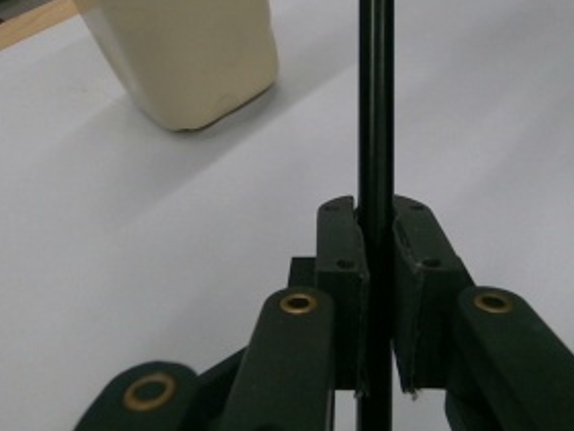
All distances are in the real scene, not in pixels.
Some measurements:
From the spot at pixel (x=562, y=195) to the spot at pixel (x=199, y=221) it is seventeen centimetres.
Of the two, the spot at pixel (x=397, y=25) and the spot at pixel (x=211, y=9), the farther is the spot at pixel (x=397, y=25).
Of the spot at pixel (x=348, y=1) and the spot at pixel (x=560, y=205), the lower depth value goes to the spot at pixel (x=560, y=205).
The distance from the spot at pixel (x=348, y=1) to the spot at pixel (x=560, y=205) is twenty-two centimetres.
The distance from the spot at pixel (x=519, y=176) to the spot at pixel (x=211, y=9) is seventeen centimetres.
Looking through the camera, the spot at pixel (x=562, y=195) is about twenty centimetres away.
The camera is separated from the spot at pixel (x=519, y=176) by twenty-one centimetres.
